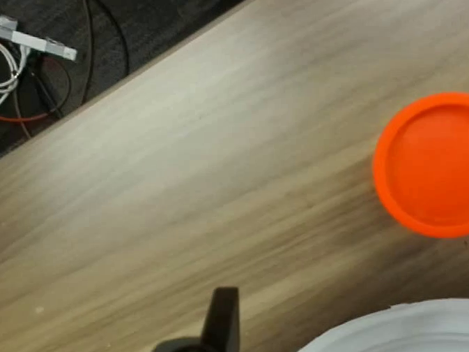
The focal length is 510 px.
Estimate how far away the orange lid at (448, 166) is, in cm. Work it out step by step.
Physical size ≈ 5.0 cm
Endpoints: (448, 93), (448, 237)
Apparent size = 237 - 93 = 144 px
Depth = focal length · physical size / apparent size = 510 · 5.0 / 144 = 17.7 cm
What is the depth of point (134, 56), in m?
1.286
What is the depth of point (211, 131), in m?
0.240
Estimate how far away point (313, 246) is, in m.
0.247
